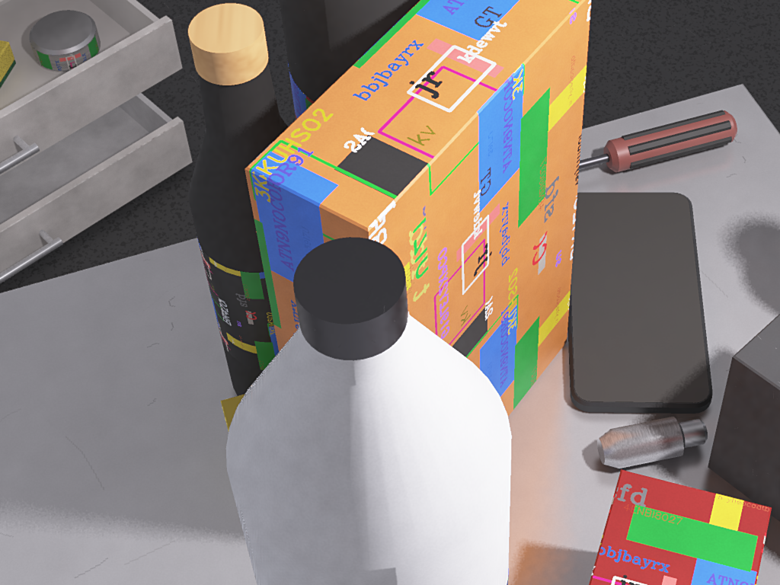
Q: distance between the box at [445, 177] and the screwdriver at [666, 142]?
The direct distance between the box at [445, 177] and the screwdriver at [666, 142] works out to 31.6 centimeters.
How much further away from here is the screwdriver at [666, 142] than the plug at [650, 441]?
The screwdriver at [666, 142] sits deeper in the scene than the plug at [650, 441], by 12.6 centimeters.
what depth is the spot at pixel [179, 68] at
The distance between the camera and the spot at pixel [179, 68] comes out to 180.4 centimeters.
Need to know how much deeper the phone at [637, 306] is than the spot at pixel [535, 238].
Behind the spot at pixel [535, 238], at a greater camera distance, sits the phone at [637, 306], by 11.1 centimeters.
